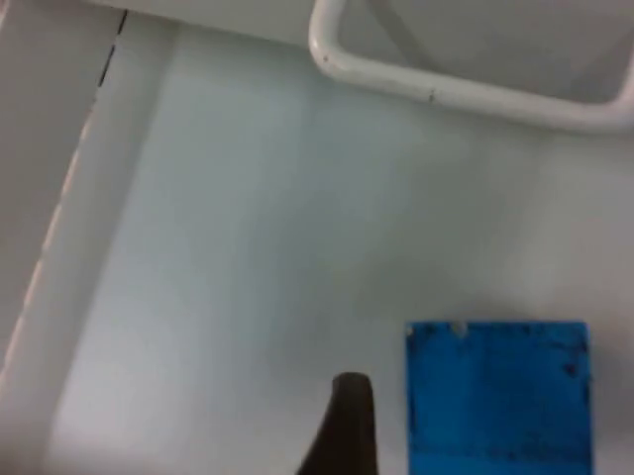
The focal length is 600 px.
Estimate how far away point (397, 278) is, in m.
0.240
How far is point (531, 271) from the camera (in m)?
0.235
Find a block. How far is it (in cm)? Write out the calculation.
Pixel: (499, 396)
Edges: (407, 398), (589, 398)
Apparent size = 589 - 407 = 182 px
Real size: about 4.9 cm
Distance = focal length * real size / apparent size = 600 * 4.9 / 182 = 16.2 cm
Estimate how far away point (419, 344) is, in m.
0.174
